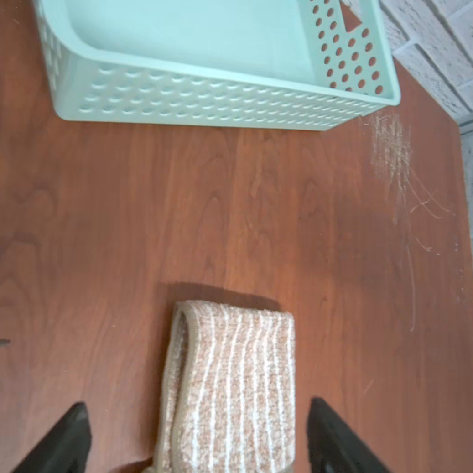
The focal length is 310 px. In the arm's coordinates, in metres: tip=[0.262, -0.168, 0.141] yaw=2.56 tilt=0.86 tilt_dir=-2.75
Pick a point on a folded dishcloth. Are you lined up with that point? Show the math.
Folded dishcloth: pixel (232, 399)
Going straight down, the gripper lands at: (95, 353)
Offset right in the image ≈ 0.100 m
Offset up in the image ≈ -0.037 m
Image right, in the arm's axes = (cos(yaw), sin(yaw)) = (cos(2.56), sin(2.56)) = (-0.836, 0.549)
Image up, in the arm's axes = (-sin(yaw), cos(yaw)) = (-0.549, -0.836)
Move = offset right × image right + offset up × image up = 0.100 × (-0.836, 0.549) + (-0.037) × (-0.549, -0.836) = (-0.063, 0.086) m
Target = tip + move = (0.262, -0.168) + (-0.063, 0.086) = (0.199, -0.082) m
Distance to move = √((-0.063)² + 0.086²) = 0.107 m
Lined up (within 0.02 m)? 0.107 ≥ 0.02, so no
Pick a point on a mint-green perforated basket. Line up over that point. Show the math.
Mint-green perforated basket: pixel (196, 101)
Going straight down, the gripper lands at: (95, 353)
Offset right in the image ≈ 0.043 m
Offset up in the image ≈ 0.158 m
Image right, in the arm's axes = (cos(yaw), sin(yaw)) = (cos(2.56), sin(2.56)) = (-0.836, 0.549)
Image up, in the arm's axes = (-sin(yaw), cos(yaw)) = (-0.549, -0.836)
Move = offset right × image right + offset up × image up = 0.043 × (-0.836, 0.549) + 0.158 × (-0.549, -0.836) = (-0.123, -0.108) m
Target = tip + move = (0.262, -0.168) + (-0.123, -0.108) = (0.139, -0.276) m
Distance to move = √((-0.123)² + (-0.108)²) = 0.164 m
Lined up already (within 0.02 m)? 0.164 ≥ 0.02, so no
